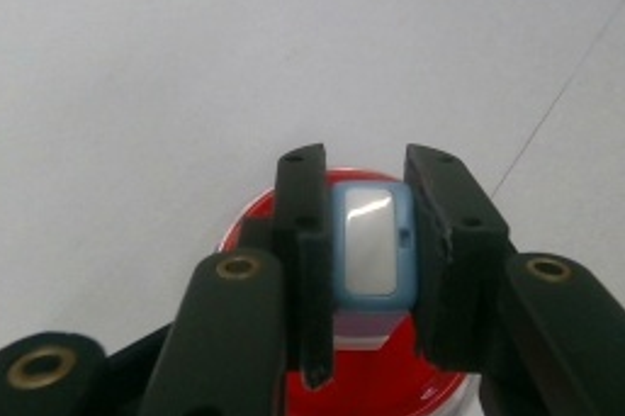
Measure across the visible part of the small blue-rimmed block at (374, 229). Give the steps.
Real size: about 2.5 cm
Edge pixels: (374, 181), (374, 310)
Size in pixels = 310 - 181 = 129 px
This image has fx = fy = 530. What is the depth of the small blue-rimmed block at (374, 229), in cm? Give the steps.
Distance from the camera = focal length * real size / size in pixels = 530 * 2.5 / 129 = 10.3 cm
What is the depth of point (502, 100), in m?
0.188
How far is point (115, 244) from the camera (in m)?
0.158
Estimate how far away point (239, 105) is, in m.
0.179
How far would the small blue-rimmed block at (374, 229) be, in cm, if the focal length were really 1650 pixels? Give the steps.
Distance from the camera = focal length * real size / size in pixels = 1650 * 2.5 / 129 = 32.0 cm
